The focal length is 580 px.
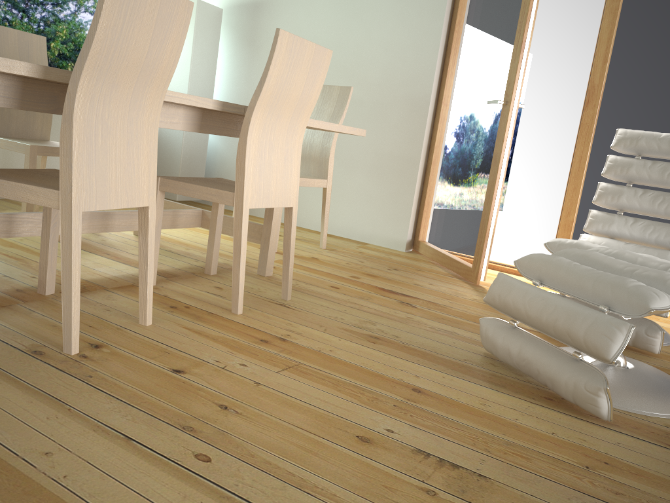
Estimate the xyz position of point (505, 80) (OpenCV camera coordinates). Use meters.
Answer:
(0.93, -0.84, 3.15)

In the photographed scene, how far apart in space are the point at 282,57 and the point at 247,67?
2719 millimetres

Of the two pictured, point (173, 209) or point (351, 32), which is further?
point (351, 32)

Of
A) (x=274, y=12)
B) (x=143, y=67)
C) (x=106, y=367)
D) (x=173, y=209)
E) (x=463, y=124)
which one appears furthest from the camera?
(x=274, y=12)

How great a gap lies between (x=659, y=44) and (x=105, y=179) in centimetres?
313

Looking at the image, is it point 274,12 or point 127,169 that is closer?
point 127,169

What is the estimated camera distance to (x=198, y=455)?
1190 millimetres

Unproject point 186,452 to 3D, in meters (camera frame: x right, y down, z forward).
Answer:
(-0.31, 0.45, 1.19)

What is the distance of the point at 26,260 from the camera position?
2.41 m

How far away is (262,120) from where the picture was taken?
2084 millimetres

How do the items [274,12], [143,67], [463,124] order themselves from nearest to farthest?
[143,67]
[463,124]
[274,12]

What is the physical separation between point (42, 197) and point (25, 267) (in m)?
0.93

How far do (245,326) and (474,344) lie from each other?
0.86m

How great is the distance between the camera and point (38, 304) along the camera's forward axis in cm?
192

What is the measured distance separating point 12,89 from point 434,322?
5.62 ft

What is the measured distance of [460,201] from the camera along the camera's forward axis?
3.51 m

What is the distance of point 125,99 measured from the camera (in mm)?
1646

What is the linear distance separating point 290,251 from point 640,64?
2413 millimetres

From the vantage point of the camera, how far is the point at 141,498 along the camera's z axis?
1.03 meters

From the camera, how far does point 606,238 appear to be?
9.68ft

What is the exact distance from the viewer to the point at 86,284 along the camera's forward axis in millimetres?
2214

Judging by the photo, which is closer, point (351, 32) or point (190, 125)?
point (190, 125)

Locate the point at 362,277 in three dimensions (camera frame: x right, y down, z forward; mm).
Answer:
(142, 226, 3033)
